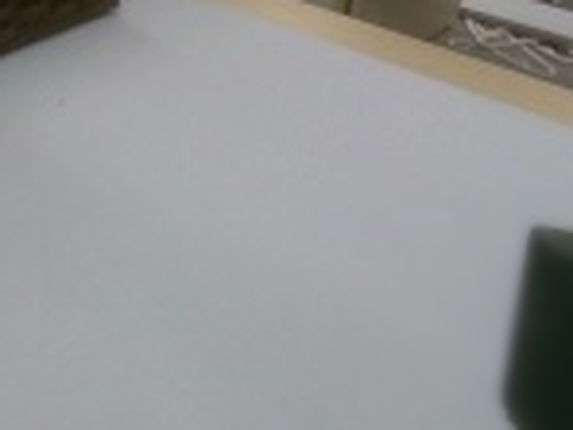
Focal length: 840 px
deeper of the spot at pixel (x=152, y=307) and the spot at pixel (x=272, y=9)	The spot at pixel (x=272, y=9).
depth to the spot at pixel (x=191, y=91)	455mm.
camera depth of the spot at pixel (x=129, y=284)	315mm.
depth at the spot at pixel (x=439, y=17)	2212mm.
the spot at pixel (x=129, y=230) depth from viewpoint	343mm.
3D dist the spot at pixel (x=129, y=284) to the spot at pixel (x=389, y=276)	102mm.
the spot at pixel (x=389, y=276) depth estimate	344mm.
